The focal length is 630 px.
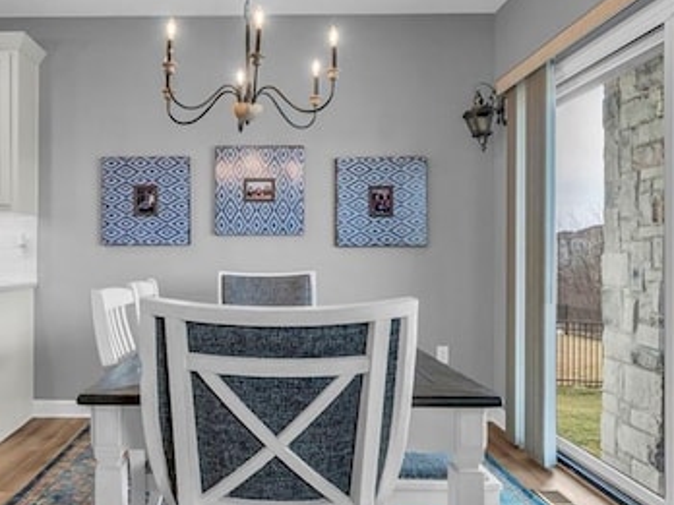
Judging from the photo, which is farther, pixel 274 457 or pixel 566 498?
pixel 566 498

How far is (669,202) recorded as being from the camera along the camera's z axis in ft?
8.40

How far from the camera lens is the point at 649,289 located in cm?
310

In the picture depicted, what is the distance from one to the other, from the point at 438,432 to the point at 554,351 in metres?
2.08

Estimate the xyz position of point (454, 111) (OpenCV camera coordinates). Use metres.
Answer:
(0.73, -0.92, 4.21)

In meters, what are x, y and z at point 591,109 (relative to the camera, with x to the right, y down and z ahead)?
(1.30, -0.75, 3.49)

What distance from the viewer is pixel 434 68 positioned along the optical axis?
13.8 ft

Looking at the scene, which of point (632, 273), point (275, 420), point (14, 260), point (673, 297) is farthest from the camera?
point (14, 260)

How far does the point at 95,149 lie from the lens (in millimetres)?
3905

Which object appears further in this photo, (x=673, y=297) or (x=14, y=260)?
(x=14, y=260)

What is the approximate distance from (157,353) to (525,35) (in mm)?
3213

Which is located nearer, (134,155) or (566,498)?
(566,498)

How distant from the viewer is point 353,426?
1242 mm

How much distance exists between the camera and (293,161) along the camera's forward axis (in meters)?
4.04

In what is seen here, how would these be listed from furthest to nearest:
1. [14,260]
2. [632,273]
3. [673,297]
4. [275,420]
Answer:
[14,260] > [632,273] > [673,297] > [275,420]

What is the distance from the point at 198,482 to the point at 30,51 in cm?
340

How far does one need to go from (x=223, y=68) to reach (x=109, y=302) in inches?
95.7

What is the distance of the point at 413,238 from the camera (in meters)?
4.14

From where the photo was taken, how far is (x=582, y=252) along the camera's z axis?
3519mm

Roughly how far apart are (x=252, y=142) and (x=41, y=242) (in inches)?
60.5

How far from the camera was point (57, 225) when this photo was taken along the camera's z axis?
3.88m

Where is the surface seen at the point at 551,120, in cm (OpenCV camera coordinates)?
(108, -68, 342)

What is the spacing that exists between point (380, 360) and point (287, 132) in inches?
119
